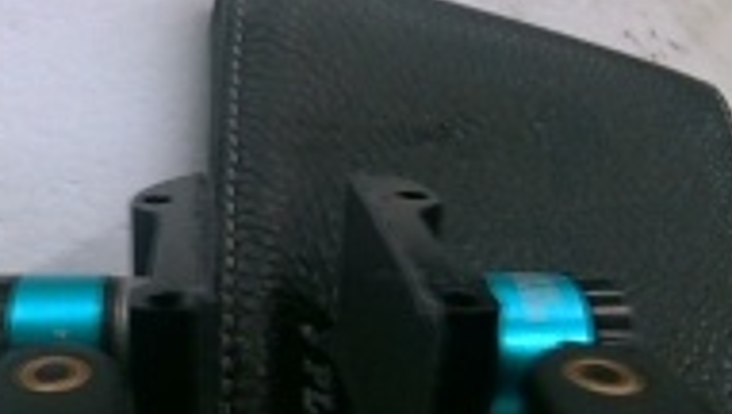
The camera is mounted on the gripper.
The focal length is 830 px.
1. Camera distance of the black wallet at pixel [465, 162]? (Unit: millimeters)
The depth is 146 millimeters.
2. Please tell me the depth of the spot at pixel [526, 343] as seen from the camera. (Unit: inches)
Somewhere near 3.3 inches.
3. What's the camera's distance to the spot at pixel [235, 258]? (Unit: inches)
It's about 4.2 inches away.
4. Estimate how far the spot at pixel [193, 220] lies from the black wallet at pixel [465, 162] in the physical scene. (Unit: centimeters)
Close to 6.8 centimeters.
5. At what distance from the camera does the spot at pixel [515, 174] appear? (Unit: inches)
It's roughly 5.9 inches from the lens.
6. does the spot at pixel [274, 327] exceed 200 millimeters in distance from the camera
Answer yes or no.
No
